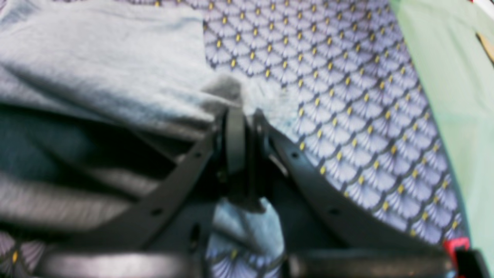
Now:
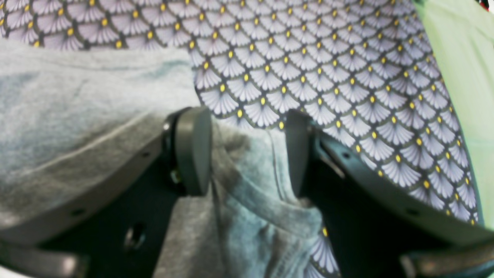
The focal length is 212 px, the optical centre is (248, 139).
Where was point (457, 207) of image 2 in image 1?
[421, 170]
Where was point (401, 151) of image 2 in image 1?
[372, 124]
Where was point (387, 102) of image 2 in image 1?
[360, 84]
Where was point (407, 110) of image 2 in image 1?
[378, 90]
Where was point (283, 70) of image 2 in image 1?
[267, 58]
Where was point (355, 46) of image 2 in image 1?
[332, 37]
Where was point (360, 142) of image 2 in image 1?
[335, 117]
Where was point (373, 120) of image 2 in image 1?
[347, 99]
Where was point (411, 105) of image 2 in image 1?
[382, 85]
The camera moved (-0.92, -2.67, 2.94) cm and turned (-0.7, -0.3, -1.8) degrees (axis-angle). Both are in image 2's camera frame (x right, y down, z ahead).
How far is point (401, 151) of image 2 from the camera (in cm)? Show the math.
Same point in image 1: (372, 124)
Lens distortion: small
Without the rotation = (372, 124) rotated by (0.7, 0.3, 1.8) degrees = (374, 125)
Parallax in x = 374 - 401 = -27 px
Pixels from centre = 374 - 248 = 126 px
Depth = (focal length × move right - pixels from centre × move ahead) / parallax = (212 × (-0.92) - 126 × 2.94) / (-27) = (-195.04 - 370.44) / (-27) = -565.48 / (-27) = 20.9 cm
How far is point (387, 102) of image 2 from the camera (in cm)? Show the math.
Same point in image 1: (360, 84)
Lens distortion: small
Without the rotation = (360, 84) rotated by (0.7, 0.3, 1.8) degrees = (364, 85)
Parallax in x = 364 - 387 = -23 px
Pixels from centre = 364 - 248 = 116 px
Depth = (focal length × move right - pixels from centre × move ahead) / parallax = (212 × (-0.92) - 116 × 2.94) / (-23) = (-195.04 - 341.04) / (-23) = -536.08 / (-23) = 23.3 cm
